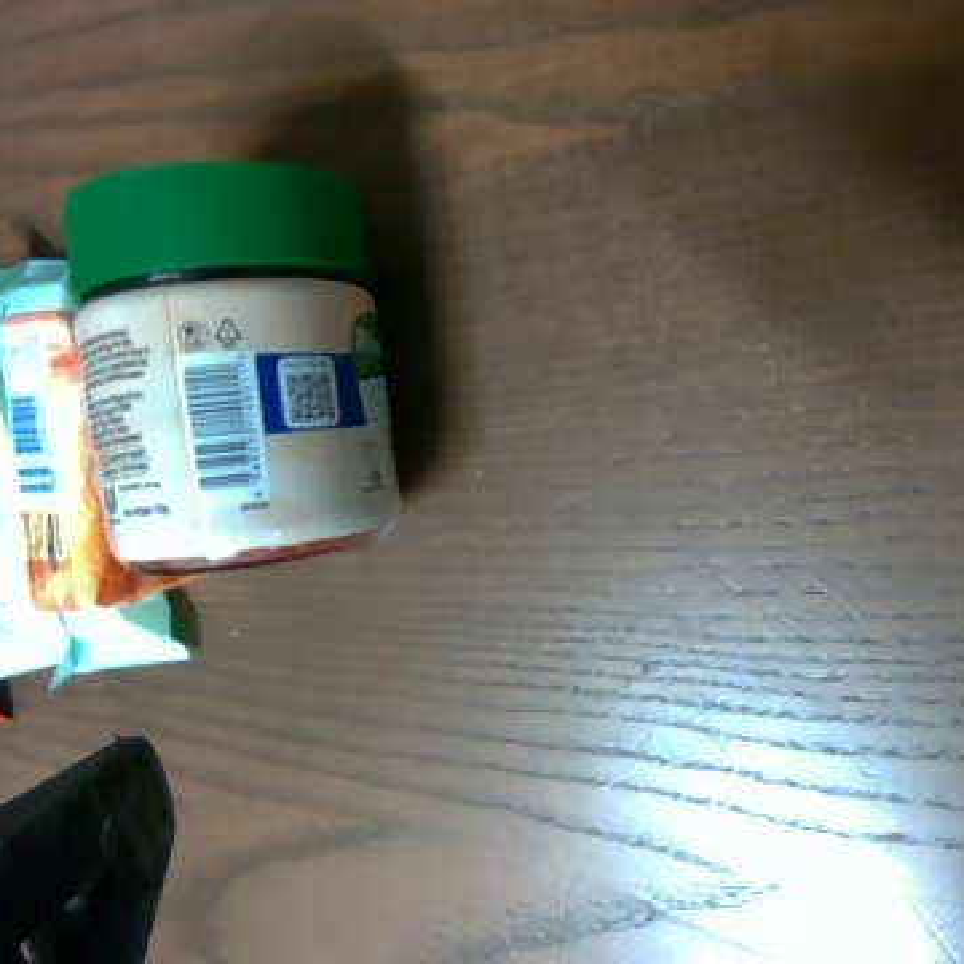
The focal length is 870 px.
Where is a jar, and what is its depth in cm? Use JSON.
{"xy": [220, 271], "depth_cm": 18.1}
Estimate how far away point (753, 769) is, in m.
0.208
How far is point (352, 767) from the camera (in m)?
0.252
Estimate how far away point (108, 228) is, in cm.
17.9
